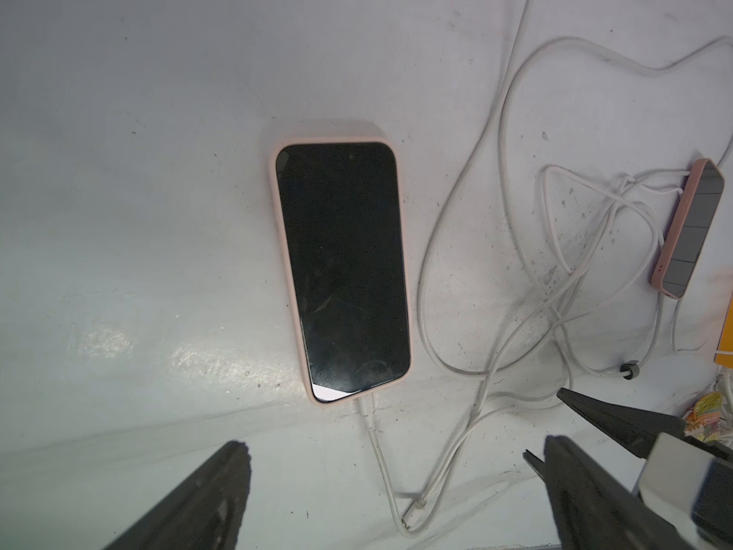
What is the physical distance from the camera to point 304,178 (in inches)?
6.65

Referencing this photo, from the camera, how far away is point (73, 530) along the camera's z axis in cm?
16.9

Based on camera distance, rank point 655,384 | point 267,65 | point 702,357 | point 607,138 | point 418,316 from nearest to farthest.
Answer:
1. point 267,65
2. point 418,316
3. point 607,138
4. point 655,384
5. point 702,357

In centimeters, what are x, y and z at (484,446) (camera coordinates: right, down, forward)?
(11.4, 15.4, 28.9)

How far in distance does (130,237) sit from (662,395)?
2.137ft

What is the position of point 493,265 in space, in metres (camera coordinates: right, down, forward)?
(0.104, -0.007, 0.246)

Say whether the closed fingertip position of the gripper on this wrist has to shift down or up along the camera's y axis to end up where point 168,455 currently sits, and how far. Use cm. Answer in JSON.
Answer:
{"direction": "down", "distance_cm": 4.3}

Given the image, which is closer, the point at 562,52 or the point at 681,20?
the point at 562,52

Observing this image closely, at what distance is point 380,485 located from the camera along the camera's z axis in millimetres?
248

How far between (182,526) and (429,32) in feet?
0.77

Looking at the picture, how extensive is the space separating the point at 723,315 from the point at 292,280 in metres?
0.70

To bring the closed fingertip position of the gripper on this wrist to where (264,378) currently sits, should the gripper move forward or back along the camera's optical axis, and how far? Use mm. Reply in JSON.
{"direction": "forward", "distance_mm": 96}

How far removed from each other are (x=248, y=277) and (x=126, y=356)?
6.7cm

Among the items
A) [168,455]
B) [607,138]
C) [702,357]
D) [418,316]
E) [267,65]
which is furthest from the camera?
[702,357]

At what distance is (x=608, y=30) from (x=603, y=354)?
304 mm

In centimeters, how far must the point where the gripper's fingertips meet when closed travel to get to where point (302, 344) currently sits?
10.2

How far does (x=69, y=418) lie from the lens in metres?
0.16

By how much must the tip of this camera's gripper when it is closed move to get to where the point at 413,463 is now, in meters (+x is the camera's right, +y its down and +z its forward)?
(0.034, 0.098, 0.162)

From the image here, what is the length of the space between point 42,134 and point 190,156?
0.05 metres

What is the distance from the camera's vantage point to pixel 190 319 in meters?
0.17

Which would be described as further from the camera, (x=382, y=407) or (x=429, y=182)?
(x=382, y=407)

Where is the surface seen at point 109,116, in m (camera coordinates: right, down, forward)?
(-0.110, -0.064, 0.140)

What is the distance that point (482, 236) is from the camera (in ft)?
0.77

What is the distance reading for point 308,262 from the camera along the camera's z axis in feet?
0.58

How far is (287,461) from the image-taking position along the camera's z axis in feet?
0.69

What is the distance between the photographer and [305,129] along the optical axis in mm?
170

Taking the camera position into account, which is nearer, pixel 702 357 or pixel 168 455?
pixel 168 455
